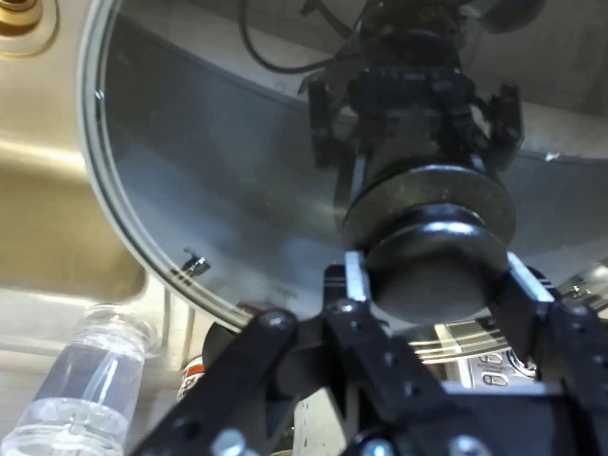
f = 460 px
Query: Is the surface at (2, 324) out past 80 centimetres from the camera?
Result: no
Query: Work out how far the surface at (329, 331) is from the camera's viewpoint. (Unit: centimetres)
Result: 12.1
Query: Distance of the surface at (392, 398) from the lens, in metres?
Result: 0.085
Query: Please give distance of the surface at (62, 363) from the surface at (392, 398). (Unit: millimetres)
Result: 381
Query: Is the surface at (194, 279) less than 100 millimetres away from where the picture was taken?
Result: no
